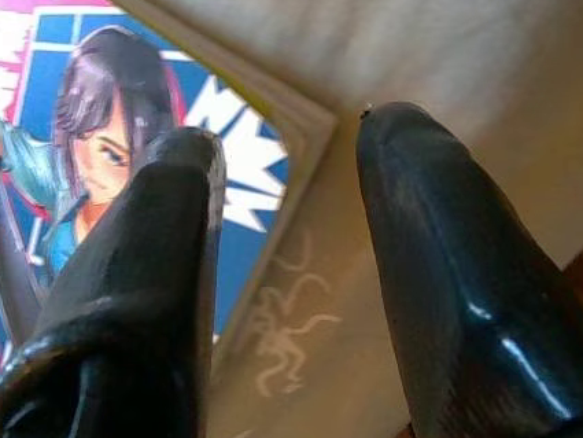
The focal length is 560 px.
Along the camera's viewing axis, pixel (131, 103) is one hundred forty-five millimetres out.
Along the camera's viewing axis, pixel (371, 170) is one hundred five millimetres out.
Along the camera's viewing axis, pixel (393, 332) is one hundred one millimetres out.
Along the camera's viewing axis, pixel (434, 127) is one hundred millimetres out.
